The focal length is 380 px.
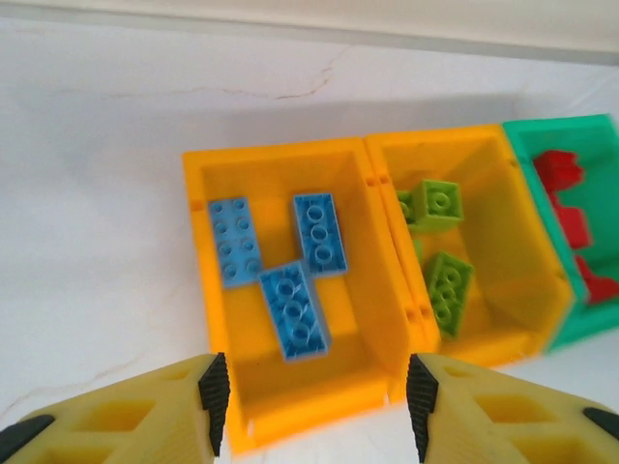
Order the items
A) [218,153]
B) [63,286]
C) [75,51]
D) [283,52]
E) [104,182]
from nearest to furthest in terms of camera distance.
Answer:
[218,153], [63,286], [104,182], [75,51], [283,52]

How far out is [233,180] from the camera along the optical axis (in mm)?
253

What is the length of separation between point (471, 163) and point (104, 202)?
291mm

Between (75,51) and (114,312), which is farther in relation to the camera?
(75,51)

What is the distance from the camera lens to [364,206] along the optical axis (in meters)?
0.252

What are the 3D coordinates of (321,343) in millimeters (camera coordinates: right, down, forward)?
(8, 76, 257)

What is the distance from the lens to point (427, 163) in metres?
0.305

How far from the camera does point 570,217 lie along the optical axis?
0.312 m

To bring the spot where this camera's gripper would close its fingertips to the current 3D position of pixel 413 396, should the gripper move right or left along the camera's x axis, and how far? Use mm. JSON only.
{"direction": "right", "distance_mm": 23}

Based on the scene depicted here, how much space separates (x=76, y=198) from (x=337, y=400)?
232 millimetres

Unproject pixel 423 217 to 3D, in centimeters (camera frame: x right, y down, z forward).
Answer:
(8.7, -1.0, 29.2)

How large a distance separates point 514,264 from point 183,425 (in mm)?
291

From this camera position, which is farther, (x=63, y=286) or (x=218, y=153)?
(x=63, y=286)

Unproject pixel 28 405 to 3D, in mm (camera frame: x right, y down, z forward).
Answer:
(-173, 107, 232)

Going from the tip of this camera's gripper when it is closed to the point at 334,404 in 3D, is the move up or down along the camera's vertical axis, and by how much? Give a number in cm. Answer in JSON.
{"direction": "down", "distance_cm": 7.3}

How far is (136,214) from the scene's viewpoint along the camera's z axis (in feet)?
0.930

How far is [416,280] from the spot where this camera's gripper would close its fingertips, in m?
0.154

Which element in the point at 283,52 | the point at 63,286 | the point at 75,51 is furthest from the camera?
the point at 283,52

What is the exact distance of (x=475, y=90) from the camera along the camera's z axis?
0.412 m

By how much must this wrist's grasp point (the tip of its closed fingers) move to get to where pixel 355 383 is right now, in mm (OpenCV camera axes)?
(28, 63, 151)

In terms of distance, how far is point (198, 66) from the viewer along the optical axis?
335mm

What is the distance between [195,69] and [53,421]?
1.079 feet

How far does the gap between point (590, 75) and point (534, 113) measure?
0.125m

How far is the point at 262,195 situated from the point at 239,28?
19.0cm

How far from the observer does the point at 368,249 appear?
0.255m

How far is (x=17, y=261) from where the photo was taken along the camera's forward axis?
0.255m

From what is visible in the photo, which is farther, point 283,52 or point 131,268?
point 283,52
